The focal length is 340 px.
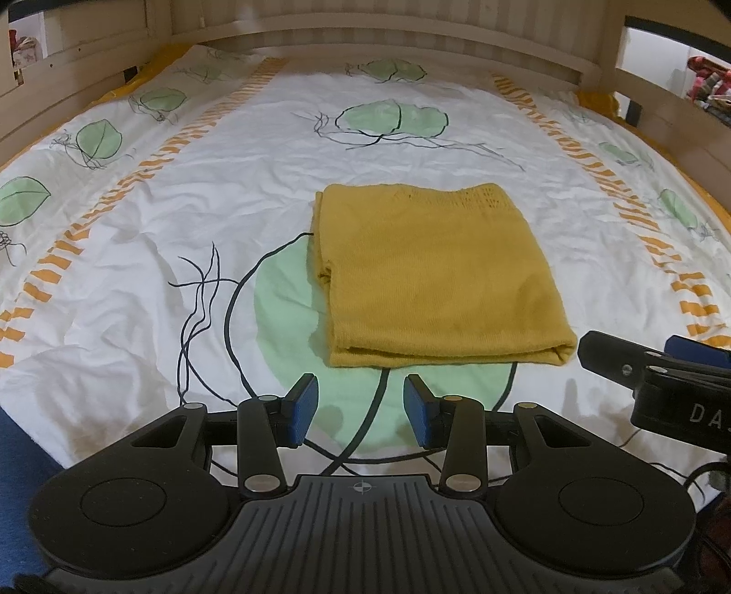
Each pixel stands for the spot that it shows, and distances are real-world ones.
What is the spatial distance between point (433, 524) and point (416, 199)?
317 millimetres

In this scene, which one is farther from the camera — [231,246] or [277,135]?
[277,135]

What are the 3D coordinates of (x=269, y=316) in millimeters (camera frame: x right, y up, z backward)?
(-70, -8, -251)

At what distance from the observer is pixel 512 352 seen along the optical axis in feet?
0.714

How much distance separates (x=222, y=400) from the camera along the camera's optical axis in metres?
0.203

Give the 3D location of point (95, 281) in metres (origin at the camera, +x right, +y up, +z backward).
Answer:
(-0.263, 0.023, -0.259)

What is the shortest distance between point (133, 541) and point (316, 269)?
0.843 feet

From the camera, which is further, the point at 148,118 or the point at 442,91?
the point at 442,91

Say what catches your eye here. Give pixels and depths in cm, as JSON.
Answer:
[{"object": "yellow knit garment", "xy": [435, 279], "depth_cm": 25.6}, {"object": "bed cover", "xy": [182, 215], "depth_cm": 34.5}]

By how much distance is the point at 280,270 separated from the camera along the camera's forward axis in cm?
28.8

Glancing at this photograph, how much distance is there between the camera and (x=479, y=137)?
0.539 metres

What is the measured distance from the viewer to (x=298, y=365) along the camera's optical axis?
0.222 m

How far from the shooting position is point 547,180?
44.3 centimetres

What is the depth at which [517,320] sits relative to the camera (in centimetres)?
23.0

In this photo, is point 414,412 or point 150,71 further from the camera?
point 150,71

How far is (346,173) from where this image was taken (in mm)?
430

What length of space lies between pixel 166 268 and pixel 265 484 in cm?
27.8

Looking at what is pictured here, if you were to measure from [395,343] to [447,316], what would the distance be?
0.045 metres
